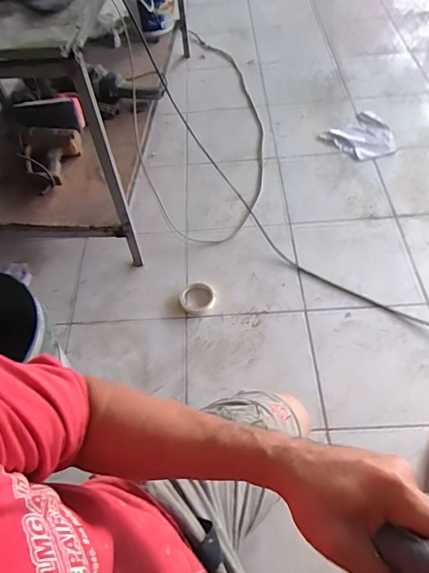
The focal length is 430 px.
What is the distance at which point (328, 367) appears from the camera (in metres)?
1.036

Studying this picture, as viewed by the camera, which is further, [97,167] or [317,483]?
[97,167]

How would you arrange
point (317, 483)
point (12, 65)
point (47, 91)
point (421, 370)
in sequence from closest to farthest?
1. point (317, 483)
2. point (12, 65)
3. point (421, 370)
4. point (47, 91)

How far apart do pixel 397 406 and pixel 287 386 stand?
0.238m

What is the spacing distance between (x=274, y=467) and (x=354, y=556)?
0.260ft

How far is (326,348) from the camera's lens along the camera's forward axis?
106.8cm

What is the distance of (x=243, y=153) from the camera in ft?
5.132

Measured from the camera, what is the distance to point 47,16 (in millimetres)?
833

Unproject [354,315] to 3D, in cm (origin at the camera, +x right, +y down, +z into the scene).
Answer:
(36.2, 7.5, 113.6)

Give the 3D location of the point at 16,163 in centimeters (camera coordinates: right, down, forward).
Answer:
(-60.0, -37.3, 130.1)

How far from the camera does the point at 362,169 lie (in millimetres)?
1503

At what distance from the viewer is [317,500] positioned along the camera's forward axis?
309 mm

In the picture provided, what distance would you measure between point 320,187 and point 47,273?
914 mm

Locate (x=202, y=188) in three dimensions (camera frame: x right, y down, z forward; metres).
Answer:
(-0.040, -0.331, 1.481)

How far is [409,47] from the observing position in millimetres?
2094

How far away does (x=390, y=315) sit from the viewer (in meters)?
1.134

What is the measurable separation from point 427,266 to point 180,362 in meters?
0.731

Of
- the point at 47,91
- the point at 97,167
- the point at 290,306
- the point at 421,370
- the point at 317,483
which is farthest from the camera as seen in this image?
the point at 47,91

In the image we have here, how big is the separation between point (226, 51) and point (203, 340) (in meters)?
1.699

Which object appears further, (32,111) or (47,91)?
(47,91)

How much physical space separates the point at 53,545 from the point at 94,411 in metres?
0.145

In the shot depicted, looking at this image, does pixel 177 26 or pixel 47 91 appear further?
pixel 177 26

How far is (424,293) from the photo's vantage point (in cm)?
115.9
